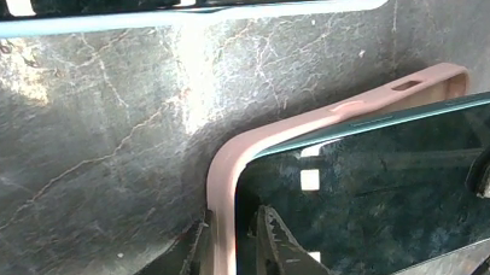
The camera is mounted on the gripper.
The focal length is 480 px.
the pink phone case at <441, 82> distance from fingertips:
12 centimeters
